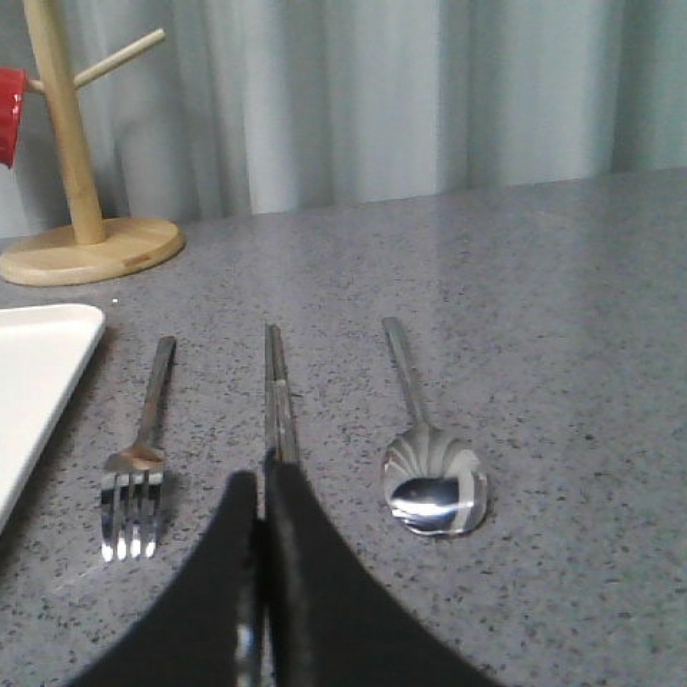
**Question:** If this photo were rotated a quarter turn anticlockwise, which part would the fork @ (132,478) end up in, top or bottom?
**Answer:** Bottom.

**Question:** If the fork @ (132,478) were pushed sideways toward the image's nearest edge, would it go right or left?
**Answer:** Left.

